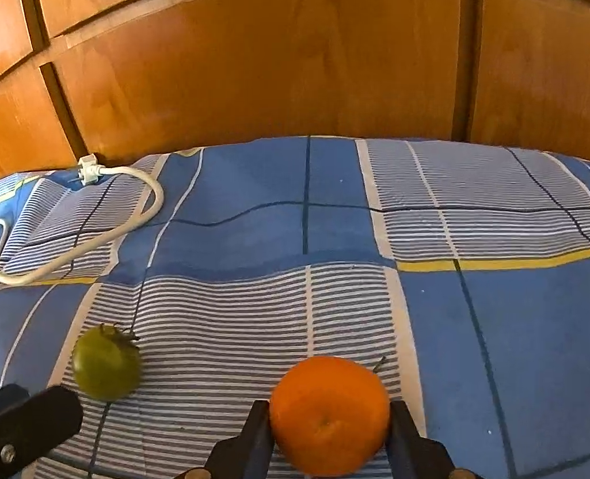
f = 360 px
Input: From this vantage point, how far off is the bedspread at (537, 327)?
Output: Depth: 130 mm.
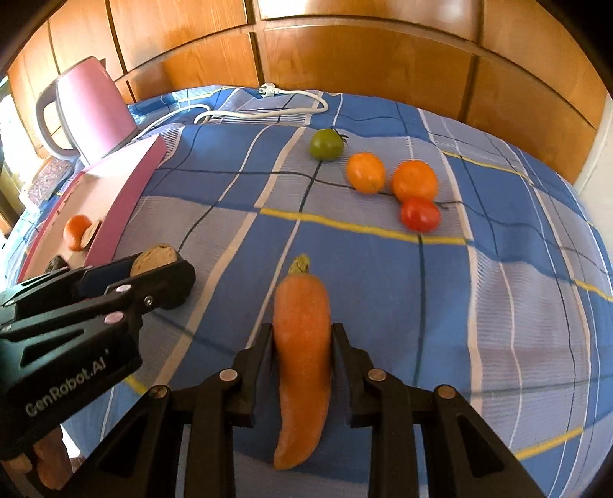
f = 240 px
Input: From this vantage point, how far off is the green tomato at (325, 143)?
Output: Depth: 200 mm.
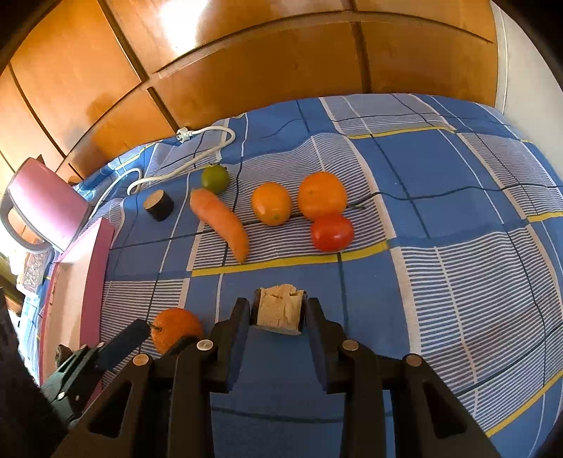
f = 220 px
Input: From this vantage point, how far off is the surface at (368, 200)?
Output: Depth: 166 mm.
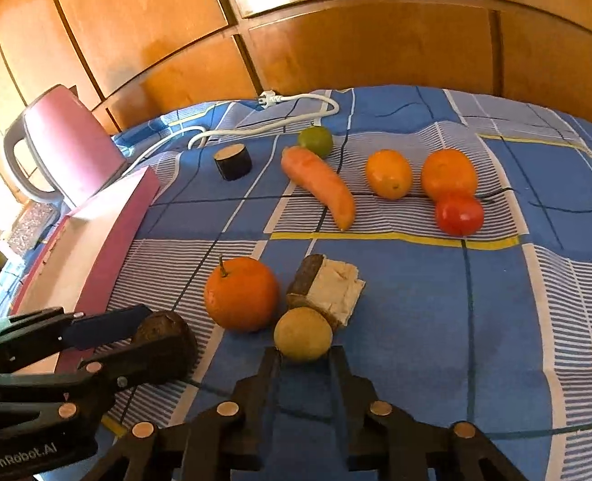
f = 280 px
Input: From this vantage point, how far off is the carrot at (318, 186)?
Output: Depth: 196 mm.
